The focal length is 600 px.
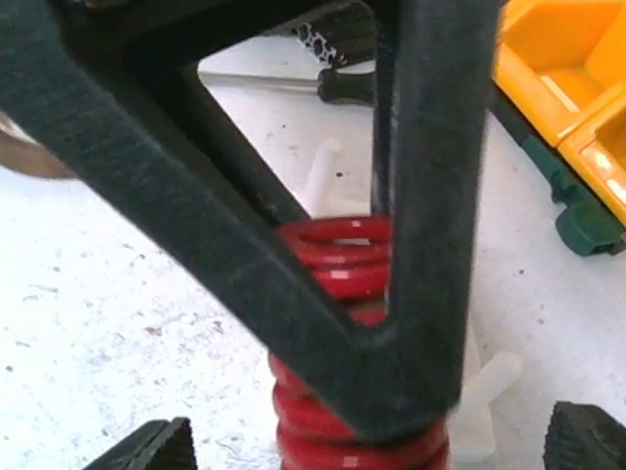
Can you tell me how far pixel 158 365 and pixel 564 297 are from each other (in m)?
0.26

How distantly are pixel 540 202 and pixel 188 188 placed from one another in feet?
1.40

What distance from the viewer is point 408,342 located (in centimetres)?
7.6

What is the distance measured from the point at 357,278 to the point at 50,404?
0.23m

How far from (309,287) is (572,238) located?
1.291 ft

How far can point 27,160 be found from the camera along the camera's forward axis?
341mm

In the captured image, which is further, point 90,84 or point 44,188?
point 44,188

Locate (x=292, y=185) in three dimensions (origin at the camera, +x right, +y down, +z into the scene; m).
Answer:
(-0.013, -0.032, 0.395)

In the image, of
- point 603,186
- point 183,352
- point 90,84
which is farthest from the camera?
point 603,186

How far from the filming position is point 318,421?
0.293 feet

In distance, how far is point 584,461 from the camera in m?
0.07

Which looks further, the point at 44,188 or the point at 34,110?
the point at 44,188

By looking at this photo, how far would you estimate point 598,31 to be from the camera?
55.7cm

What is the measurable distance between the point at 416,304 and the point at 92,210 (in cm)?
30.3

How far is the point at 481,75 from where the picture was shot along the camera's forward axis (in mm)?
65

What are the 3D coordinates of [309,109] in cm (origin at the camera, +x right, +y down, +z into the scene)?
(-0.2, -9.3, 44.8)

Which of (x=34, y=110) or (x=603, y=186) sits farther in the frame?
(x=603, y=186)

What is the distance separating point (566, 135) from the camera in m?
0.45

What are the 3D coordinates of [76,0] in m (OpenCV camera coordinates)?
(-0.024, -0.024, 0.063)

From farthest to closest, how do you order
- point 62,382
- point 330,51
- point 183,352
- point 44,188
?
point 330,51 → point 44,188 → point 183,352 → point 62,382

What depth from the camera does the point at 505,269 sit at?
1.303 ft

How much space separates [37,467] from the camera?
0.848 ft
